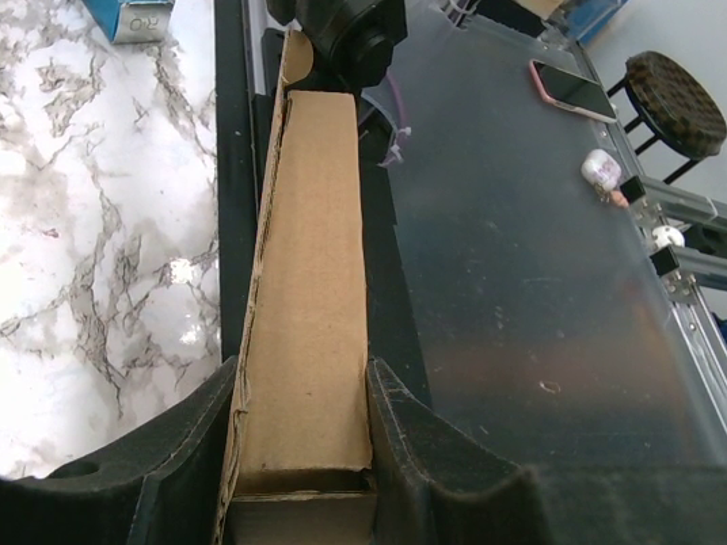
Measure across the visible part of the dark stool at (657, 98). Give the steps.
Actual size: about 33.7 cm
Edge pixels: (632, 57), (697, 163)
Apparent size = sqrt((697 - 632)^2 + (163 - 57)^2) = 124 px
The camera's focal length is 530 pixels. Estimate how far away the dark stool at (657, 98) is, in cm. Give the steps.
Depth = focal length * actual size / apparent size = 530 * 33.7 / 124 = 144.0 cm
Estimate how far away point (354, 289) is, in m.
0.153
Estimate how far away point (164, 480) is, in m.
0.069
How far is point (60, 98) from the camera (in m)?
0.383
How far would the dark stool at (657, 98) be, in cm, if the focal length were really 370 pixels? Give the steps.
Depth = focal length * actual size / apparent size = 370 * 33.7 / 124 = 100.6 cm
